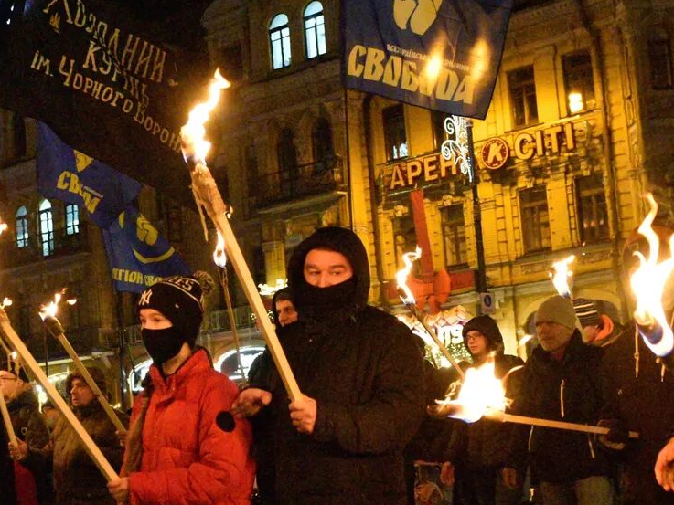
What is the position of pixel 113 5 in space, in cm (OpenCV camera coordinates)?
(-156, -171, 827)

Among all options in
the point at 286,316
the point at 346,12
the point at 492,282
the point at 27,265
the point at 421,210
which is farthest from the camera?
the point at 27,265

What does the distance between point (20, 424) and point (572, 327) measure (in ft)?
15.1

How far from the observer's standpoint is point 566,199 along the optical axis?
3390 centimetres

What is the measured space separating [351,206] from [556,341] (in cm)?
2943

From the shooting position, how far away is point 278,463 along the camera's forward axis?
3816 millimetres

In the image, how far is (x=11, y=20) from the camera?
23.4 feet

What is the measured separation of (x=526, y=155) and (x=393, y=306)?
6.15m

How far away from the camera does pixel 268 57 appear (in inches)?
1556

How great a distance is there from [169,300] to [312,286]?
54 centimetres

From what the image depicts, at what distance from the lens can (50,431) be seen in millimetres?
9364

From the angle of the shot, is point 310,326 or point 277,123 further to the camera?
point 277,123

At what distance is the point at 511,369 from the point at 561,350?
105 cm

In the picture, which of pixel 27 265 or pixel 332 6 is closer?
pixel 332 6

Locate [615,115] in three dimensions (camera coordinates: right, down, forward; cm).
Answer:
(795, -386, 3358)

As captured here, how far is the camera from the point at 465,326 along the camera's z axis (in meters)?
7.99

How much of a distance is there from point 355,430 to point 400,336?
18.6 inches

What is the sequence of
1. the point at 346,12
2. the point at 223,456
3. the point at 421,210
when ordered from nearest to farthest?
the point at 223,456 < the point at 346,12 < the point at 421,210

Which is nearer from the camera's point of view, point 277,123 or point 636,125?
point 636,125

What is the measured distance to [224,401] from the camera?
3.95 metres

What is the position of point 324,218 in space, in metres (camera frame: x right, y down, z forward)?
(-0.42, -1.04, 37.31)

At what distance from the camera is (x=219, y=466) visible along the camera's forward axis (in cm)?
383

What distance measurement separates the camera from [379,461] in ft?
12.4
